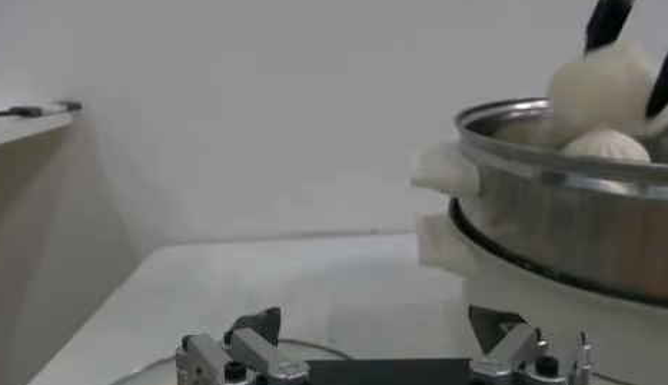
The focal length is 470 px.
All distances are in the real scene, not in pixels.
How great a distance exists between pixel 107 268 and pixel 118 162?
0.176 m

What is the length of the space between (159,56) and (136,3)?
7.1 cm

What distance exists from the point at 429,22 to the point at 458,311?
14.74 inches

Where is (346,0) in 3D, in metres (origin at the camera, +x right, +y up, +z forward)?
(0.017, 0.251, 0.621)

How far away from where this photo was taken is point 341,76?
2.139 feet

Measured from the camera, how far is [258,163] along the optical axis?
694mm

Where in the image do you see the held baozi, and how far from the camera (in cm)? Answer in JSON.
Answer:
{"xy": [612, 82], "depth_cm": 29.1}

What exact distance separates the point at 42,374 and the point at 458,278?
0.451m

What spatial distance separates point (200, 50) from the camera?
0.651 meters

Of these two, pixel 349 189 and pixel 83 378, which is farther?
pixel 349 189

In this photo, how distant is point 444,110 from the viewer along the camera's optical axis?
0.658 metres

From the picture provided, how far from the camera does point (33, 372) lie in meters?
0.811

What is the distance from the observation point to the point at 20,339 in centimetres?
79.4

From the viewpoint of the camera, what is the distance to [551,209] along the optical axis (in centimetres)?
25.4

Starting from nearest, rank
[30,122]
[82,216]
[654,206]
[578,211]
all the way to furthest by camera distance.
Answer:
[654,206], [578,211], [30,122], [82,216]

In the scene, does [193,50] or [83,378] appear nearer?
[83,378]

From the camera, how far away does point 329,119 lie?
0.670 metres

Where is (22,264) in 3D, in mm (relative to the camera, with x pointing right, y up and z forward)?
(-493, -113, 754)
